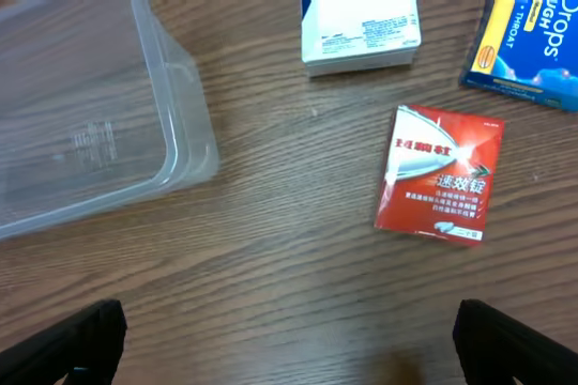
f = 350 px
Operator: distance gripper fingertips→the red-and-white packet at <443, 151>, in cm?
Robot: 18.7 centimeters, roughly.
